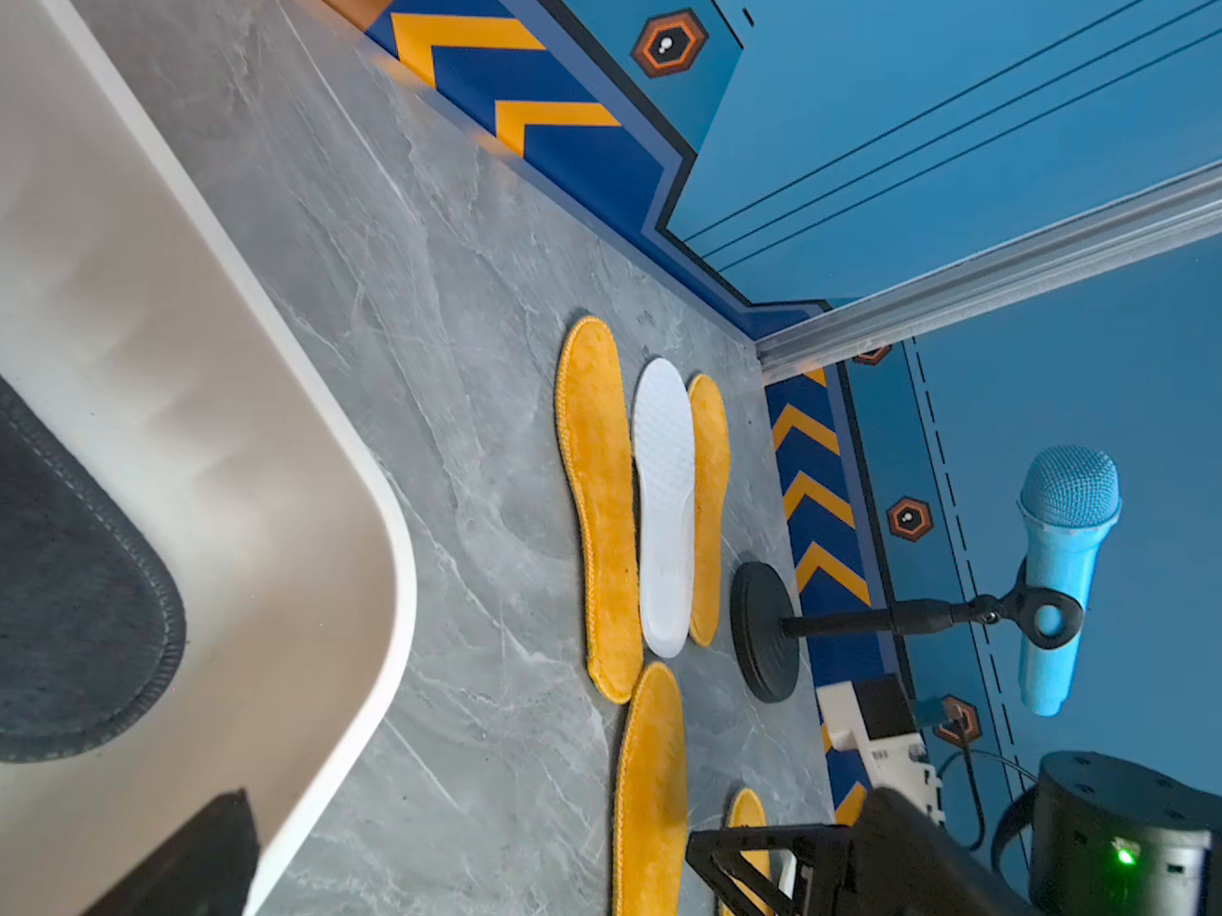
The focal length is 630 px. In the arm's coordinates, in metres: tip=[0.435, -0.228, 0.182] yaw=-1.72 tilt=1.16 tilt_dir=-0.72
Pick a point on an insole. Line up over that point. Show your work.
Insole: at (665, 413)
Spot straight below the gripper: (169, 797)
Offset right in the image ≈ 0.309 m
Offset up in the image ≈ 0.247 m
Image right, in the arm's axes = (cos(yaw), sin(yaw)) = (cos(-1.72), sin(-1.72)) = (-0.149, -0.989)
Image up, in the arm's axes = (-sin(yaw), cos(yaw)) = (0.989, -0.149)
Move = offset right * image right + offset up * image up = 0.309 * (-0.149, -0.989) + 0.247 * (0.989, -0.149) = (0.198, -0.342) m
Target = tip + move = (0.435, -0.228) + (0.198, -0.342) = (0.633, -0.570) m
Length of the move = sqrt(0.198^2 + (-0.342)^2) = 0.395 m
Already lined up (within 0.02 m)? 0.395 >= 0.02, so no
